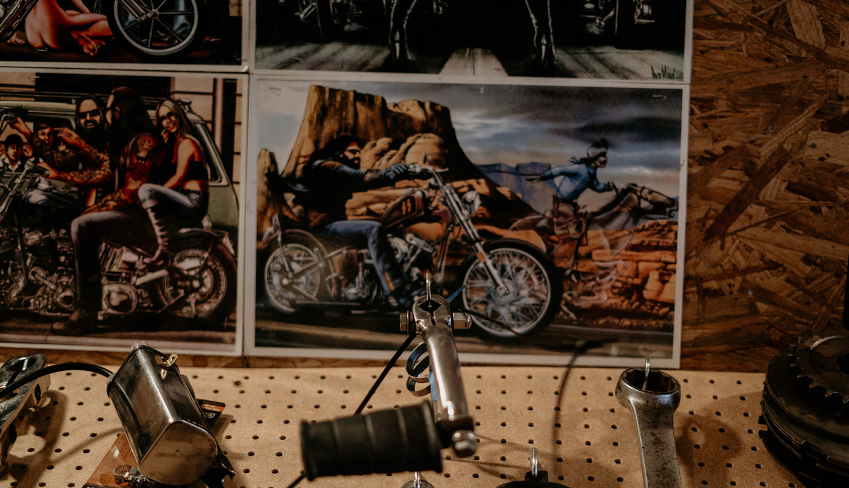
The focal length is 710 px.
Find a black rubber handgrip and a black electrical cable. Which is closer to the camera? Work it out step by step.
Black rubber handgrip: at (372, 443), depth: about 54.3 cm
Black electrical cable: at (384, 372), depth: about 70.8 cm
Depths: 54.3 < 70.8
Answer: black rubber handgrip
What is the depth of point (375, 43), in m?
0.87
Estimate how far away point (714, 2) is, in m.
0.85
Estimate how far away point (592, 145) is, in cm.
88.3
